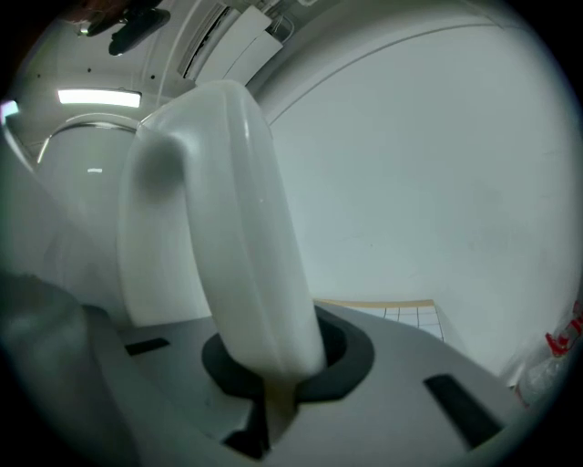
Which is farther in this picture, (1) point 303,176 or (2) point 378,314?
(1) point 303,176

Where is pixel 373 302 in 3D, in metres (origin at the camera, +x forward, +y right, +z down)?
(0.532, 0.375, 0.324)

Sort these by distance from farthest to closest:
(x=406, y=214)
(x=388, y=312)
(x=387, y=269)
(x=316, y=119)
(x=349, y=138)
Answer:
(x=316, y=119)
(x=349, y=138)
(x=387, y=269)
(x=406, y=214)
(x=388, y=312)

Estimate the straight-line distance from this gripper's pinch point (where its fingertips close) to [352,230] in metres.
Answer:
0.583

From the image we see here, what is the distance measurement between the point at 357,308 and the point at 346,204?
472mm

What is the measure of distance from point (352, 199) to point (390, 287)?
431mm

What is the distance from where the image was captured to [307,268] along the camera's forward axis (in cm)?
78.6

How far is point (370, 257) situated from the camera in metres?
0.555

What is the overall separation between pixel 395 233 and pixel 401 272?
0.164 metres

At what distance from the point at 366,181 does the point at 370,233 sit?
0.780 ft

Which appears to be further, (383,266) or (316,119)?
(316,119)

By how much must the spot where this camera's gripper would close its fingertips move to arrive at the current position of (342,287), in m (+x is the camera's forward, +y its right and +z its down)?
(0.534, 0.266, 0.231)

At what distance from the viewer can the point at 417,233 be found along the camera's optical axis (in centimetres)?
42.5

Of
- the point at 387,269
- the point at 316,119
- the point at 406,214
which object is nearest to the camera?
the point at 406,214

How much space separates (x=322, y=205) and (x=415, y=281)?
0.553 meters

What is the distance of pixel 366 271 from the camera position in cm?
56.5

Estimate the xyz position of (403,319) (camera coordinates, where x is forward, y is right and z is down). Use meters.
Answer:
(0.335, 0.370, 0.293)

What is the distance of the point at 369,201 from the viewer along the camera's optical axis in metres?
0.554

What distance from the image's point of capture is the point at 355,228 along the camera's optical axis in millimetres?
599

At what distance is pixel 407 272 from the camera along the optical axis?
44.7 centimetres

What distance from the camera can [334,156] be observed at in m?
0.649

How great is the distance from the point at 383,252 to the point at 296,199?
55.4cm

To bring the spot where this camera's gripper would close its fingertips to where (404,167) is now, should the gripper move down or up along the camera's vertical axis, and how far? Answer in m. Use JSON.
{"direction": "up", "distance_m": 0.315}

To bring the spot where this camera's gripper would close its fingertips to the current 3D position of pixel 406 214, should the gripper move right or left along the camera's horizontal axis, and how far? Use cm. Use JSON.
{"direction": "right", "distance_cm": 46.6}

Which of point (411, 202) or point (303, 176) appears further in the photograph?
point (303, 176)

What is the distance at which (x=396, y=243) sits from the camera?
0.481 metres

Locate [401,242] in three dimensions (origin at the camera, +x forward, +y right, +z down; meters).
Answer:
(0.469, 0.443, 0.044)
